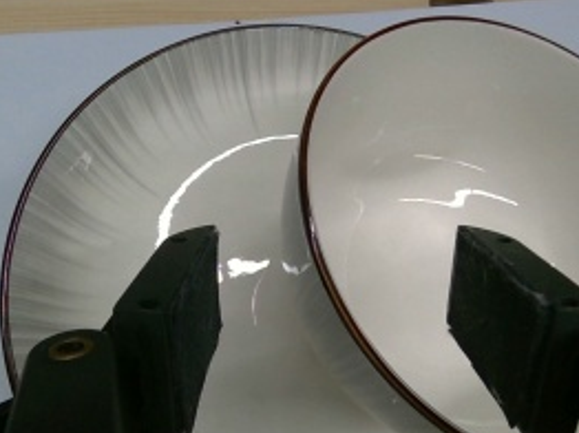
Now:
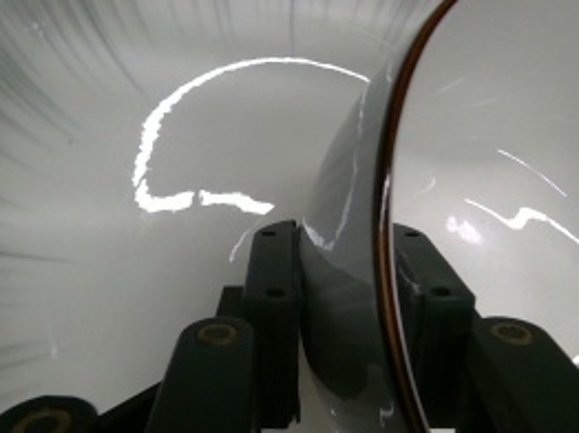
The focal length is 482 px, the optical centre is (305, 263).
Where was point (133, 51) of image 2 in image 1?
[143, 169]
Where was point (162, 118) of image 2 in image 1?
[173, 208]
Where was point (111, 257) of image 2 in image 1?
hidden
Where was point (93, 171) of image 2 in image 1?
[134, 259]
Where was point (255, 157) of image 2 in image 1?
[249, 219]
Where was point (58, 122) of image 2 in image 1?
[103, 232]
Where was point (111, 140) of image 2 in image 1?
[142, 234]
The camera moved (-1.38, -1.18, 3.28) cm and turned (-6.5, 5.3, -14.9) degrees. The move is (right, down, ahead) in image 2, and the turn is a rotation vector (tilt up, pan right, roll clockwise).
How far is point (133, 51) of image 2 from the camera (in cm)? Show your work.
In image 1: (143, 169)
Lens distortion: small
Corrected for the turn = (143, 169) rotated by (6.5, -5.3, 14.9) degrees = (125, 59)
Parallax in x = 125 - 133 = -8 px, too small to triangulate
Depth by eye: about 11.4 cm
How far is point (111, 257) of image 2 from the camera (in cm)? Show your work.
In image 1: hidden, so can't triangulate
Depth by eye: about 10.9 cm
